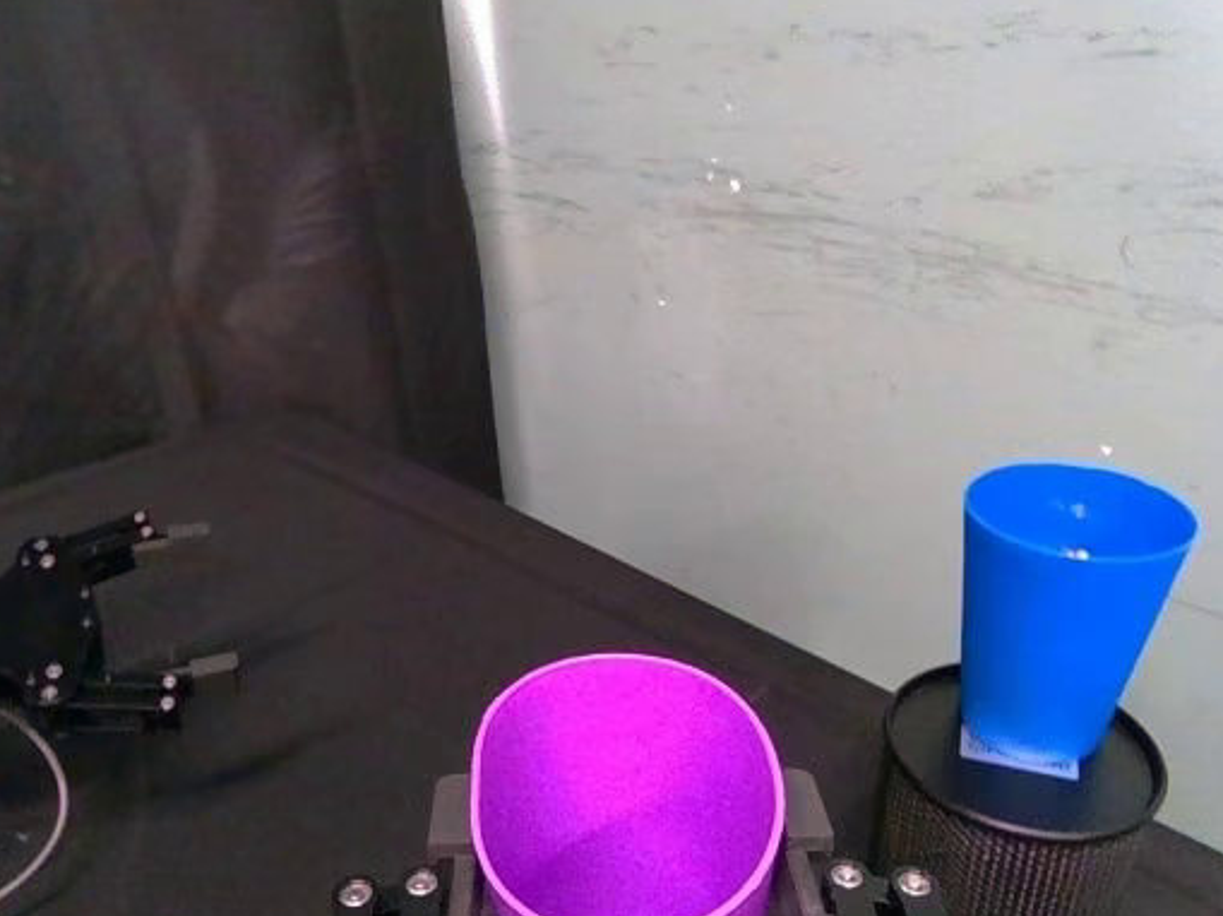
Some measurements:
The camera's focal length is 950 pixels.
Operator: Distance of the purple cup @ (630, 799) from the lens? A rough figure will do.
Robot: Approx. 17 cm.
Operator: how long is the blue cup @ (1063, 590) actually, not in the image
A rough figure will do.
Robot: Approx. 9 cm.
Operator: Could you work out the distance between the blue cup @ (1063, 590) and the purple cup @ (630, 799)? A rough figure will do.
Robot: Approx. 16 cm.
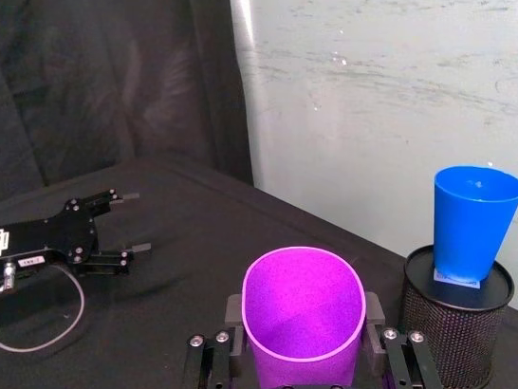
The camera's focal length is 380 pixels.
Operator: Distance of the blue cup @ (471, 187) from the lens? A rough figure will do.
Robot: Approx. 32 cm.
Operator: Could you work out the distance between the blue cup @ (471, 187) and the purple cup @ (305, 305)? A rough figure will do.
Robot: Approx. 22 cm.
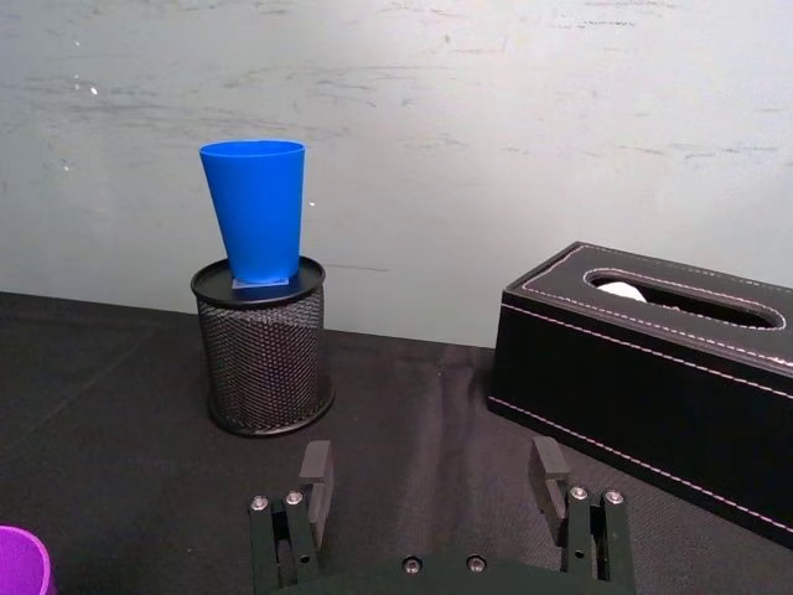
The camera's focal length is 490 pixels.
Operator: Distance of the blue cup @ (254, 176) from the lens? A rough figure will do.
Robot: Approx. 27 cm.
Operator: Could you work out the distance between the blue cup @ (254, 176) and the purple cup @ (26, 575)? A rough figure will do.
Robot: Approx. 20 cm.
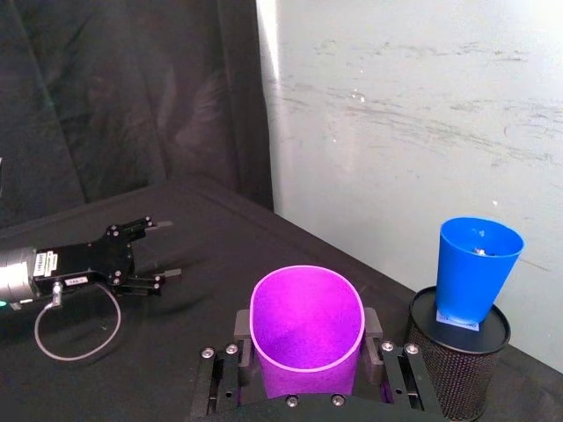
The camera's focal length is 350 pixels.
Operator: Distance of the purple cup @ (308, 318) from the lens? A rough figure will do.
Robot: Approx. 17 cm.
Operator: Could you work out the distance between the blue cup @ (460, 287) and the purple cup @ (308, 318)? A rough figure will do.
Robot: Approx. 18 cm.
